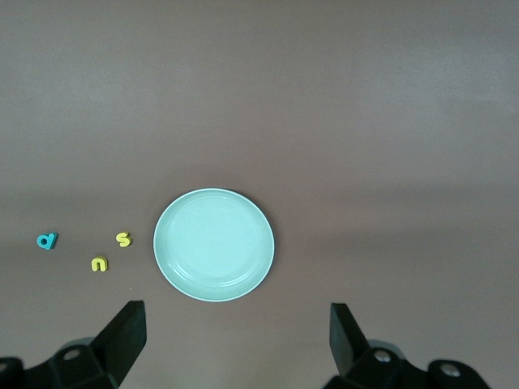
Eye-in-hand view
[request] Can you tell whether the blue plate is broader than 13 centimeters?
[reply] yep
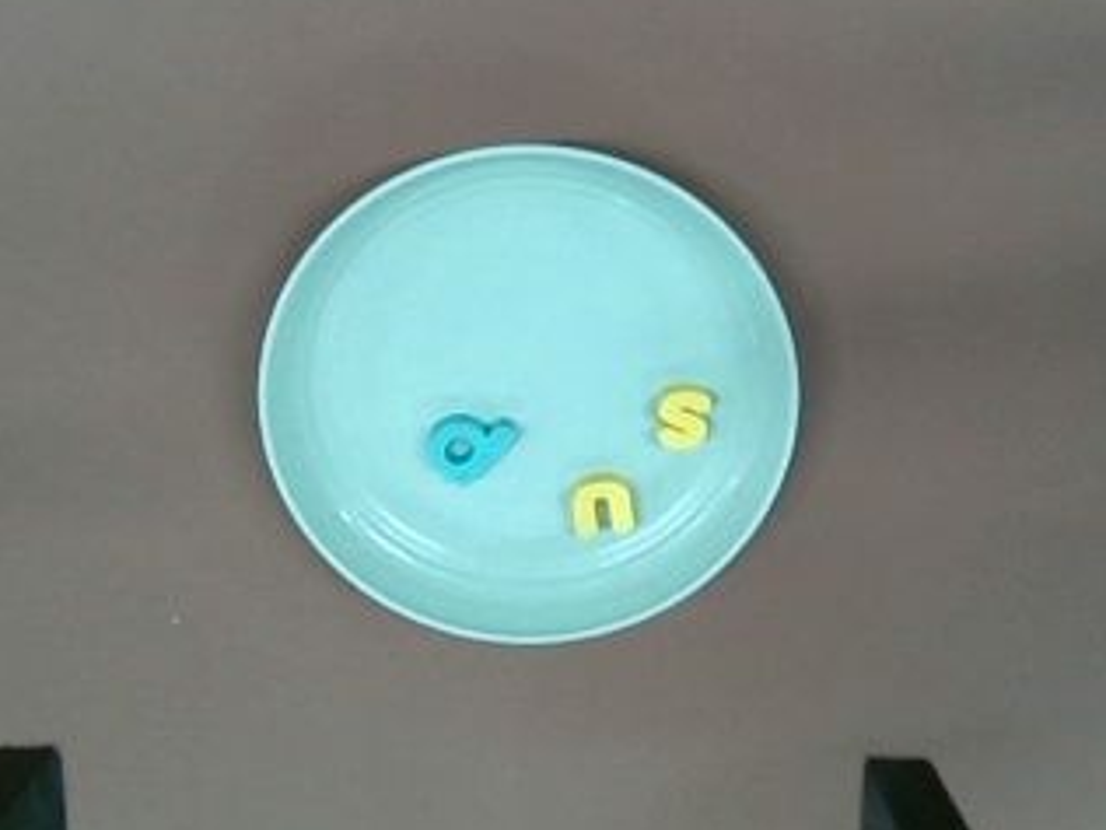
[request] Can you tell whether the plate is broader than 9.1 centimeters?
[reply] yep
